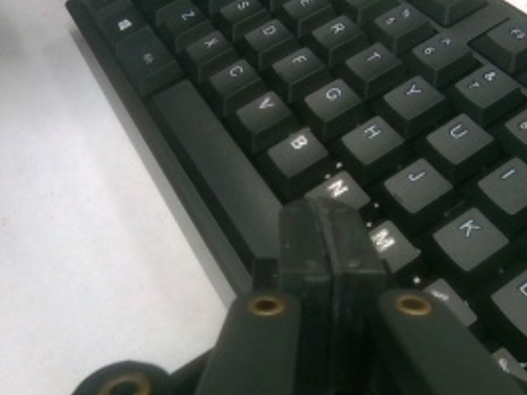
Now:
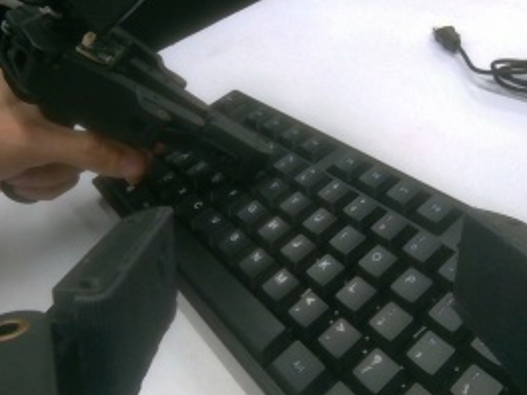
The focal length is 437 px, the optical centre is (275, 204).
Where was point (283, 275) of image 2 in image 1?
[388, 234]
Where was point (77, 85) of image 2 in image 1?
out of view
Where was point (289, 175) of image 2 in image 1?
[402, 43]
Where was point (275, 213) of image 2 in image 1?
[372, 109]
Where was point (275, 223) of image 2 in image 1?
[375, 129]
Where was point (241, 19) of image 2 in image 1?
out of view
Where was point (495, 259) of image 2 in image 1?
on the gripper
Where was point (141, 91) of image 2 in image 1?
out of view
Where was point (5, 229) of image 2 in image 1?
out of view
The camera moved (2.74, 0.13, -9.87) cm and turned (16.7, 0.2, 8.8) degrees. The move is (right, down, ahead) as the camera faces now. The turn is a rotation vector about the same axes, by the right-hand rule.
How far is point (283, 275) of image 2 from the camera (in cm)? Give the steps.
Same point in image 1: (388, 234)
Lens distortion: small
Corrected for the turn = (388, 234) rotated by (-16.7, -0.2, -8.8) degrees = (407, 349)
Shift in x = 407 − 283 = 124 px
Pixels from centre = 407 − 275 = 132 px
Depth = (focal length × move right − pixels from centre × move ahead) ÷ shift = (437 × 2.74 − 132 × (-9.87)) ÷ 124 = (1197.38 − (-1302.84)) ÷ 124 = 2500.22 ÷ 124 = 20.2 cm
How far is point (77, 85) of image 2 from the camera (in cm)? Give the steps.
Same point in image 1: out of view, so can't triangulate
Estimated depth ≈ 19.5 cm
